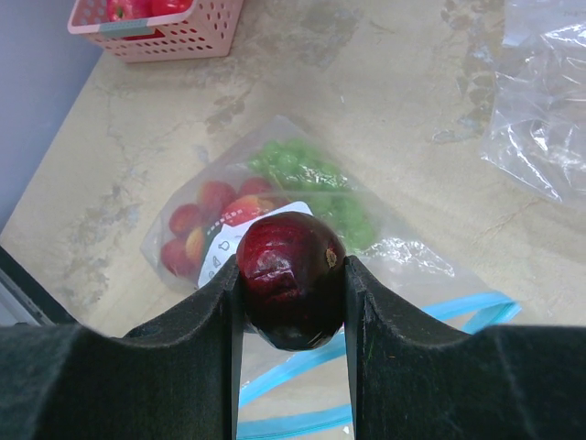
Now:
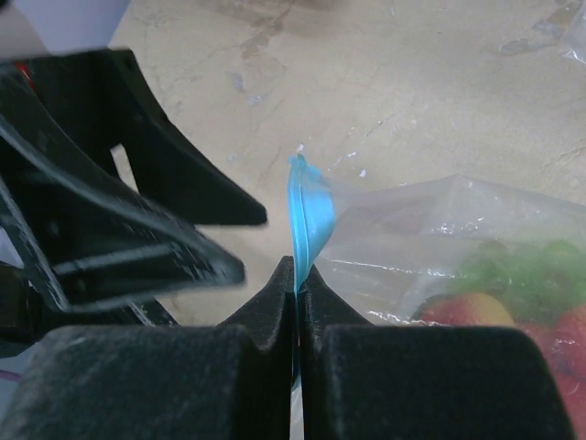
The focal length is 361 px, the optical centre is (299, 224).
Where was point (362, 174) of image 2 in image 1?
hidden
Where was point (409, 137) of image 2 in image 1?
[363, 212]
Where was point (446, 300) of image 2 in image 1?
hidden
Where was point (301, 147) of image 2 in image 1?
hidden
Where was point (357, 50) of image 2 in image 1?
[313, 132]
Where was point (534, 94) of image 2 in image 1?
[463, 177]
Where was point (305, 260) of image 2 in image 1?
moved
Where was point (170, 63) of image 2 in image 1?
[135, 133]
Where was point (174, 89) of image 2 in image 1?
[140, 158]
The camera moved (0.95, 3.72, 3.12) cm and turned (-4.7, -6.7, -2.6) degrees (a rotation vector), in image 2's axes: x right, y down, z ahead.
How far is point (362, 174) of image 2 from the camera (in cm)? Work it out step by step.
In image 1: hidden, so can't triangulate
Depth ≈ 31.7 cm
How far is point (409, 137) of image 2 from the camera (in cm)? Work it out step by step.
In image 1: (363, 212)
Lens distortion: small
With the camera's turn undone = (363, 212) rotated by (4.7, 6.7, 2.6) degrees = (409, 185)
Disparity in y = 185 − 137 = 48 px
Pixels from centre = 185 − 224 = -39 px
Depth = (focal length × move down − pixels from centre × move ahead) / disparity = (361 × 3.72 − (-39) × 3.12) / 48 = (1342.92 − (-121.68)) / 48 = 1464.6 / 48 = 30.5 cm
